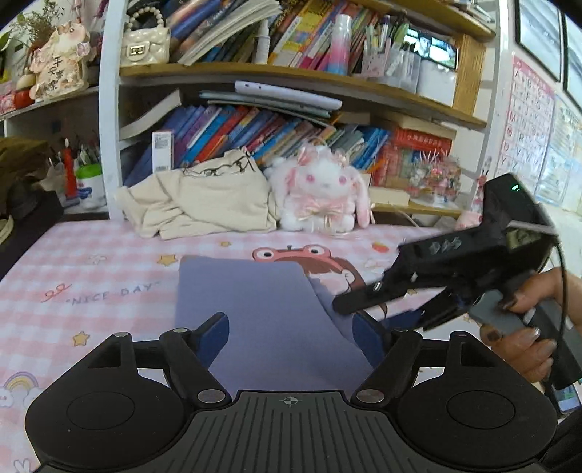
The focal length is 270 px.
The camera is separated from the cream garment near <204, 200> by 51.4 cm.
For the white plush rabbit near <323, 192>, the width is 18.8 cm.
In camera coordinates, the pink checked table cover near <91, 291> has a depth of 32.0 cm.
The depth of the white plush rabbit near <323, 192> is 50.9 cm.
